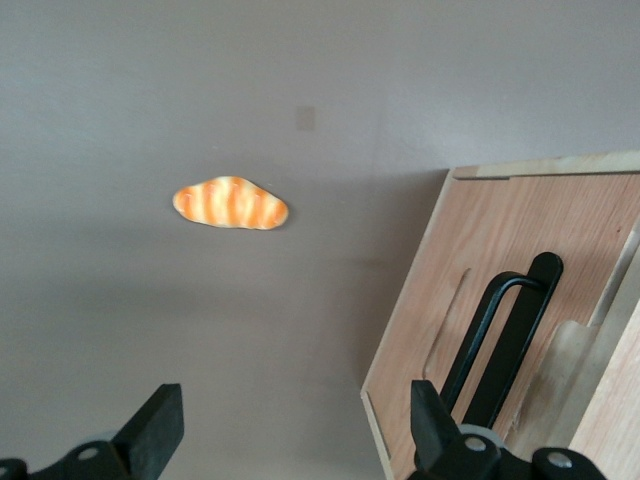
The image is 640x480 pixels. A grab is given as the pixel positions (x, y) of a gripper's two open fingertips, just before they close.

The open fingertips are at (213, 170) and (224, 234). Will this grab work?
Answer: Yes

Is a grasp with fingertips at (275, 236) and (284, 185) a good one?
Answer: No

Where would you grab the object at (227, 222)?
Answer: [[231, 234], [235, 168]]

